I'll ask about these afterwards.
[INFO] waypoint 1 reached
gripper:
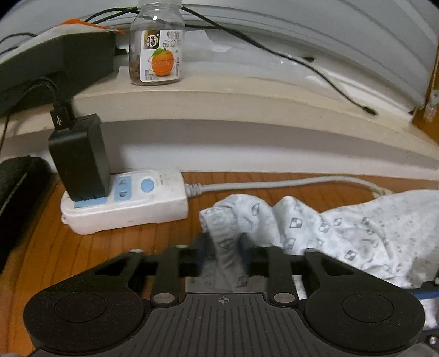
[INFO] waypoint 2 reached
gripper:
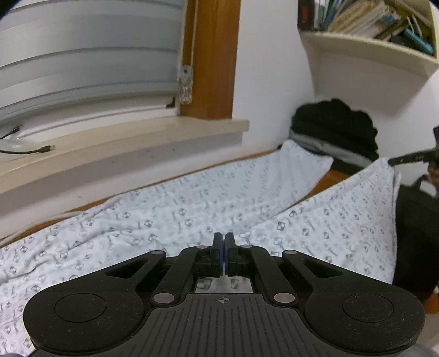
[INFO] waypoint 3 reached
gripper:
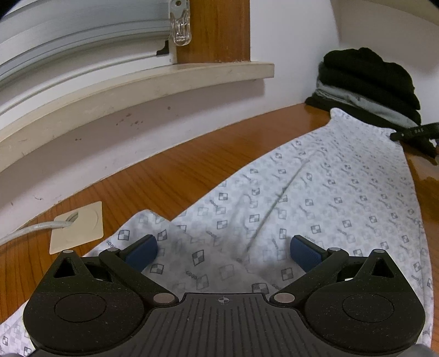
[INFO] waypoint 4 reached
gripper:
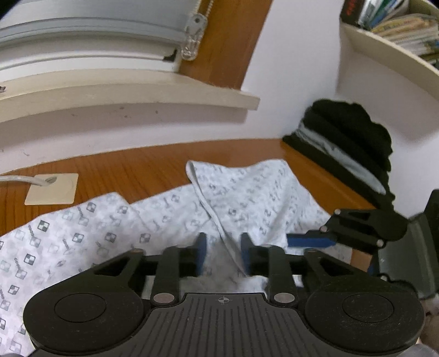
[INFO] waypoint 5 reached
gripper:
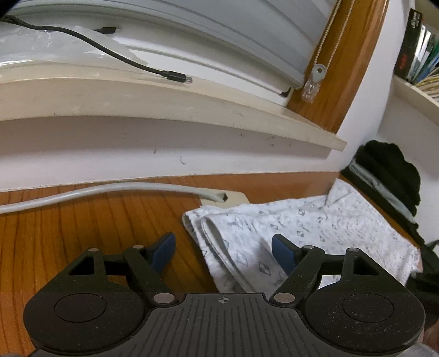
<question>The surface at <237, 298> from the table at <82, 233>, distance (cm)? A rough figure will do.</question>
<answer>That's roughly 15 cm.</answer>
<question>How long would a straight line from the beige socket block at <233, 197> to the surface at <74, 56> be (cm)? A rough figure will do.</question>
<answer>~26 cm</answer>
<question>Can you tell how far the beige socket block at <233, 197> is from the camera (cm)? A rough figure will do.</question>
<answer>Somewhere near 27 cm.</answer>
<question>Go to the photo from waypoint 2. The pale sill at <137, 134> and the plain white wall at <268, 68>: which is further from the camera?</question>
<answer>My answer is the plain white wall.</answer>
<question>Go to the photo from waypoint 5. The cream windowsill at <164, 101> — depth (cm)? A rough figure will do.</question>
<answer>Around 16 cm.</answer>
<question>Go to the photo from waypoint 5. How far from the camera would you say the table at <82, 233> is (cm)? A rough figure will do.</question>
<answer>Somewhere near 14 cm.</answer>
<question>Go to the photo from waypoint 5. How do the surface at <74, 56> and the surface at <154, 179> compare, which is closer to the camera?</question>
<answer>The surface at <74, 56> is the nearer one.</answer>
